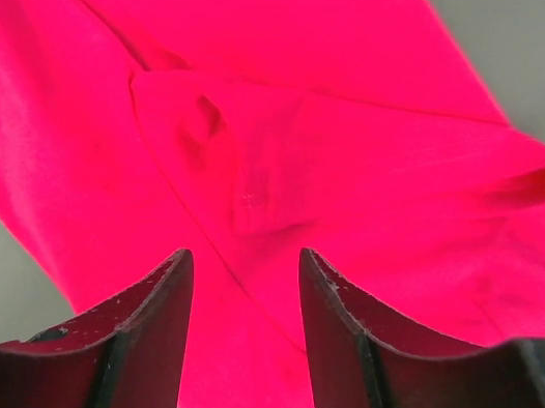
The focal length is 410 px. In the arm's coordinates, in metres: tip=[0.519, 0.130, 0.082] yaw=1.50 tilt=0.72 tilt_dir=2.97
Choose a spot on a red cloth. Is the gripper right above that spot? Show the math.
Red cloth: at (265, 159)
Going straight down, the gripper lands at: (238, 229)
Gap right in the picture ≈ 0.013 m
Gap up in the picture ≈ 0.034 m
Picture right, in the arm's axes = (cos(yaw), sin(yaw)) = (cos(1.50), sin(1.50)) = (0.071, 0.997)
Picture up, in the arm's axes = (-sin(yaw), cos(yaw)) = (-0.997, 0.071)
Move = gap right · picture right + gap up · picture up = 0.013 · (0.071, 0.997) + 0.034 · (-0.997, 0.071) = (-0.033, 0.015) m
Goal = tip + move = (0.519, 0.130) + (-0.033, 0.015) = (0.486, 0.145) m
Distance to move = √((-0.033)² + 0.015²) = 0.036 m
Lined up (within 0.02 m)? 0.036 ≥ 0.02, so no
